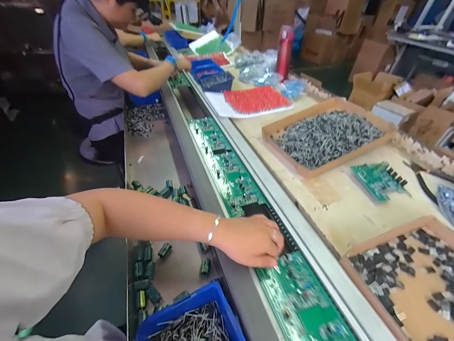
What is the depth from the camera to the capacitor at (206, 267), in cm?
39.6
